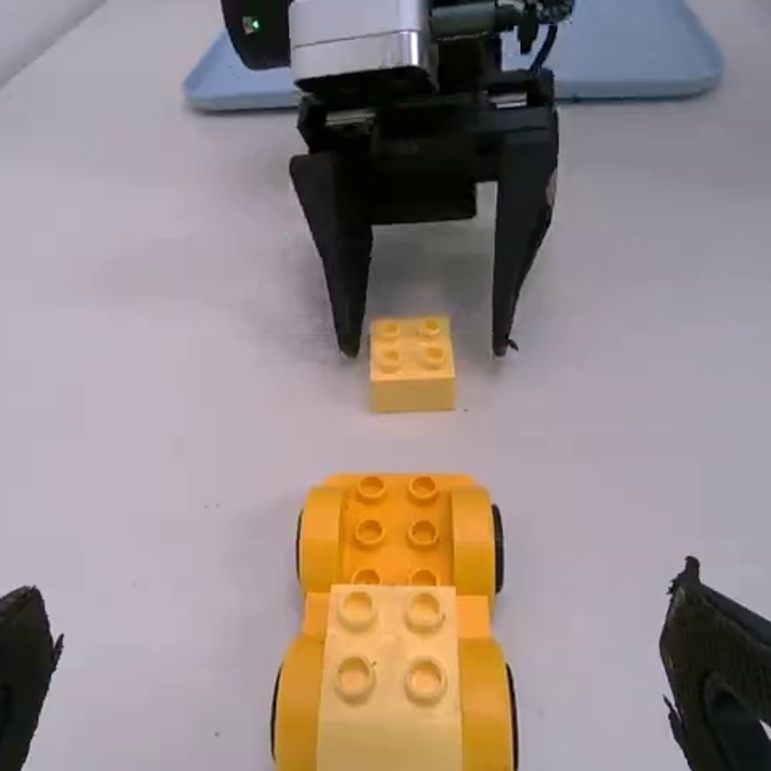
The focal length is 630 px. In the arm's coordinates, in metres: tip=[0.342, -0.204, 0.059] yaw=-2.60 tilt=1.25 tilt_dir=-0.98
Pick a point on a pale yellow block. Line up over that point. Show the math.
Pale yellow block: at (387, 675)
Going straight down, the gripper lands at: (398, 741)
Offset right in the image: about -0.002 m
Offset up in the image: about 0.014 m
Image right, in the arm's axes = (cos(yaw), sin(yaw)) = (cos(-2.60), sin(-2.60)) = (-0.857, -0.516)
Image up, in the arm's axes = (-sin(yaw), cos(yaw)) = (0.516, -0.857)
Move = offset right * image right + offset up * image up = -0.002 * (-0.857, -0.516) + 0.014 * (0.516, -0.857) = (0.009, -0.011) m
New position = tip + move = (0.342, -0.204) + (0.009, -0.011) = (0.351, -0.215) m
Distance to move = sqrt(0.009^2 + (-0.011)^2) = 0.014 m
Lined up already (within 0.02 m)? 0.014 < 0.02, so yes
